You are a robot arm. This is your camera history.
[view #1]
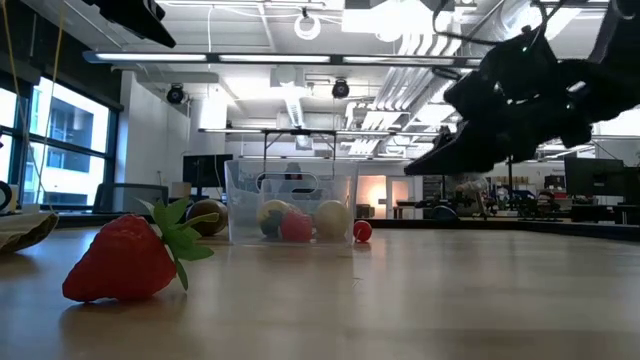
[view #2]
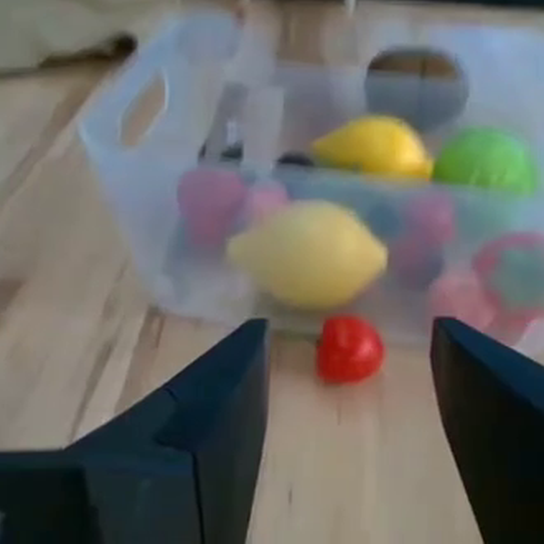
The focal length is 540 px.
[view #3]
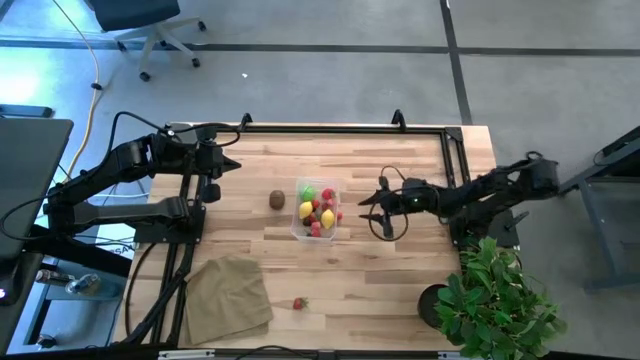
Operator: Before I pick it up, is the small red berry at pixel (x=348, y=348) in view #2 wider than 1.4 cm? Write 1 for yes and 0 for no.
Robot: 1
